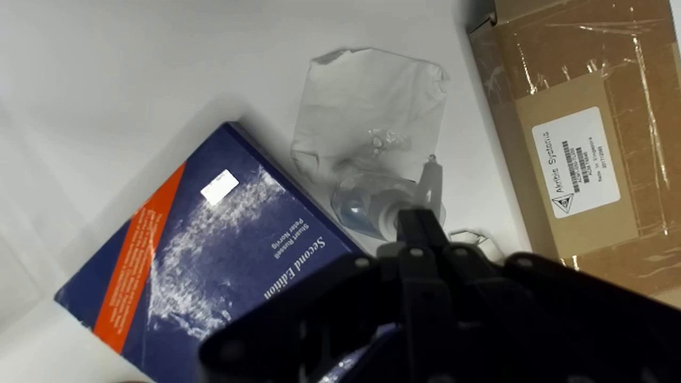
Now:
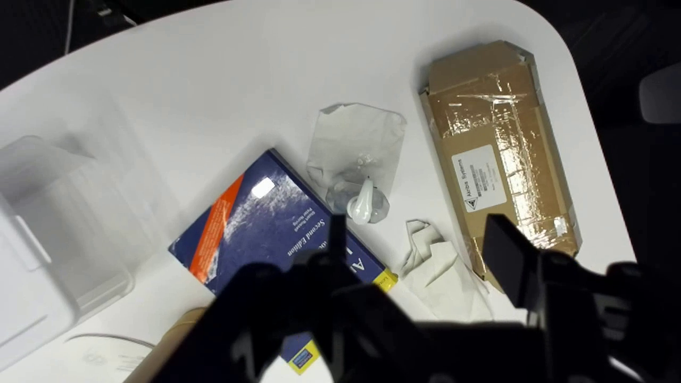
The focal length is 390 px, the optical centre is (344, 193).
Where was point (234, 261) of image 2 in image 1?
[174, 313]
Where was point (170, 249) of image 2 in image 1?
[58, 297]
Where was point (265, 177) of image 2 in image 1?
[222, 170]
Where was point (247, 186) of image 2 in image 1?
[191, 185]
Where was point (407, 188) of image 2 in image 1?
[452, 182]
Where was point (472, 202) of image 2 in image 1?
[565, 202]
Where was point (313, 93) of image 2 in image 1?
[301, 31]
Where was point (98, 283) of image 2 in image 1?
out of view
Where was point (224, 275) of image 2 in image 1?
[158, 336]
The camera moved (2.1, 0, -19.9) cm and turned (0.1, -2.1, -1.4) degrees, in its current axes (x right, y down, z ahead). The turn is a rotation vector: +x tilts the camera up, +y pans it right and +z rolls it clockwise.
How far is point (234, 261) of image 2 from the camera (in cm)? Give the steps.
Same point in image 1: (174, 313)
Lens distortion: small
With the camera's turn undone = (174, 313) rotated by (-0.1, 2.1, 1.4) degrees = (188, 308)
Parallax in y = 308 - 261 = 47 px
Pixels from centre = 308 - 193 = 115 px
Depth = (focal length * move down - pixels from centre * move ahead) / parallax = (390 * 0 - 115 * (-19.9)) / 47 = (0 - (-2288.5)) / 47 = 2288.5 / 47 = 48.7 cm
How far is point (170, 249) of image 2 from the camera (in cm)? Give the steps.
Same point in image 1: (58, 297)
Lens distortion: small
With the camera's turn undone = (58, 297) rotated by (-0.1, 2.1, 1.4) degrees = (77, 288)
Parallax in x = 77 - 170 = -93 px
Pixels from centre = 77 - 344 = -267 px
Depth = (focal length * move right - pixels from centre * move ahead) / parallax = (390 * 2.1 - (-267) * (-19.9)) / (-93) = (819 - 5313.3) / (-93) = -4494.3 / (-93) = 48.3 cm
